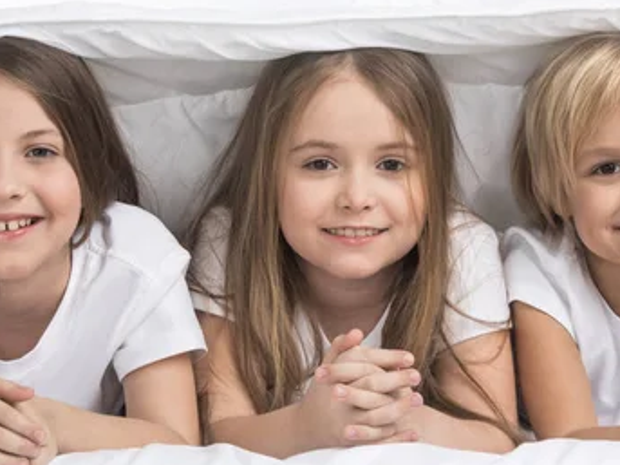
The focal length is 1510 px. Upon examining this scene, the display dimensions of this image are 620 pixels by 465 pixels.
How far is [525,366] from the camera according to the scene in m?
1.52

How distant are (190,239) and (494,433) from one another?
0.39 meters

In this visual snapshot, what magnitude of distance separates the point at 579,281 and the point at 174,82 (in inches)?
18.3

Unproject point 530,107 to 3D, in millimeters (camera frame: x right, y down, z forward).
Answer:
(223, -126, 1533)

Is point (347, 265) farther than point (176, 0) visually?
No

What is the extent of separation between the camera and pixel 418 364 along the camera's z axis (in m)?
1.51

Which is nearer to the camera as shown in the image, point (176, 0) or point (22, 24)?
point (22, 24)

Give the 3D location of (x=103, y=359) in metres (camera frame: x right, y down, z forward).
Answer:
(-0.20, 0.13, 1.49)

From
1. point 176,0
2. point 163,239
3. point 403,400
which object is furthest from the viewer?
point 176,0

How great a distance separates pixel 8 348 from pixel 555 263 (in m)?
0.56

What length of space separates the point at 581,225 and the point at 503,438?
0.76ft

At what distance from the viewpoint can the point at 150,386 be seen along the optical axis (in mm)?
1452

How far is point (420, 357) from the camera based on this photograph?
1.50 metres

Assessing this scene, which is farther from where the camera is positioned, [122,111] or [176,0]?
[176,0]

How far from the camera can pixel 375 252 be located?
4.80ft

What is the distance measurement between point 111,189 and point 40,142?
0.38ft

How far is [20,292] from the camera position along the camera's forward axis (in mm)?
1499

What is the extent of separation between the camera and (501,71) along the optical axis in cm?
157

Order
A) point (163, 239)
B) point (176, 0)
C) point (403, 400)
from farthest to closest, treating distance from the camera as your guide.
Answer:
point (176, 0) > point (163, 239) > point (403, 400)

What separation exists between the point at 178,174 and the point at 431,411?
401mm

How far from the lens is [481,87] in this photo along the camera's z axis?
159cm

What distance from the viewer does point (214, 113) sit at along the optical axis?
62.8 inches

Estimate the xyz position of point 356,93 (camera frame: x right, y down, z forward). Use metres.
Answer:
(0.05, -0.13, 1.47)
